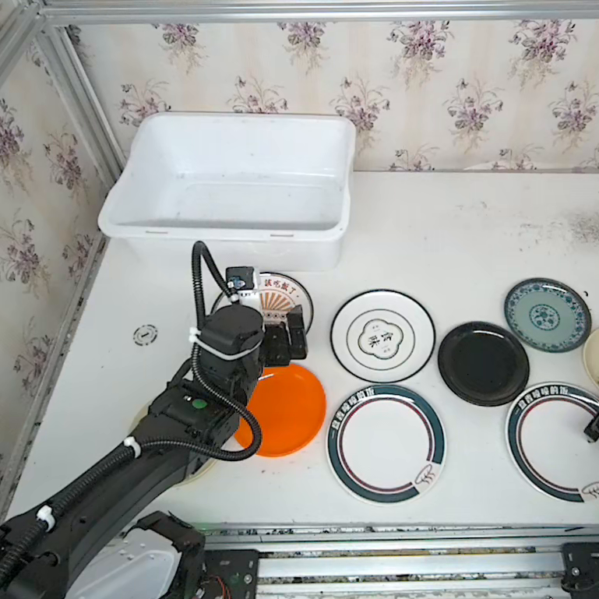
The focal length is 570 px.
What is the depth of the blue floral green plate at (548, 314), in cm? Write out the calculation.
Physical size ≈ 15.3 cm
Endpoints: (509, 291), (587, 338)
Size in the image = √((587 − 509)² + (338 − 291)²) = 91 px
Depth = focal length × physical size ÷ size in the image = 570 × 15.3 ÷ 91 = 95.8 cm
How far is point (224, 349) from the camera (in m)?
0.617
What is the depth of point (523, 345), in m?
0.959
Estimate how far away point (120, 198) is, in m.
0.980
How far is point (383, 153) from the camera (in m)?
1.250
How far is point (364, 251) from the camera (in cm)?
111.5
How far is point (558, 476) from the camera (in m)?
0.825
